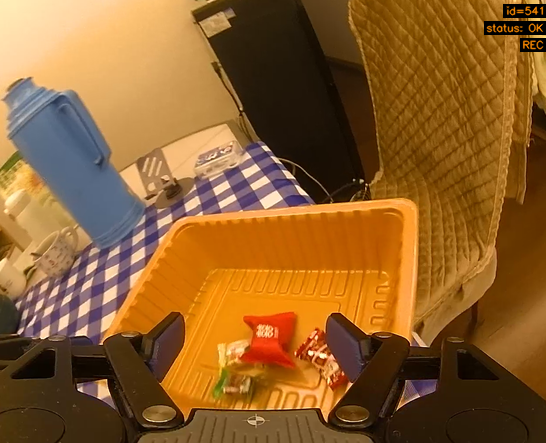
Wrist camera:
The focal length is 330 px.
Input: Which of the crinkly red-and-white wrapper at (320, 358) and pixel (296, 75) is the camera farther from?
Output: pixel (296, 75)
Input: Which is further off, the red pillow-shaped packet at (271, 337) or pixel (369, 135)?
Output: pixel (369, 135)
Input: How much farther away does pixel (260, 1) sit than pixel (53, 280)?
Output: 18.4 cm
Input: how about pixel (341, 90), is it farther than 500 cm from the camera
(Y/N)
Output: N
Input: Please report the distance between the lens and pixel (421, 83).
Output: 59.7 cm
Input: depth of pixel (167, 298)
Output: 34.5 cm
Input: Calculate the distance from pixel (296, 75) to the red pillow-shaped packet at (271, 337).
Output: 83.7 cm
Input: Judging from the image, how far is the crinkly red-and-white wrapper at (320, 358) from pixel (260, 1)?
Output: 88.7 cm
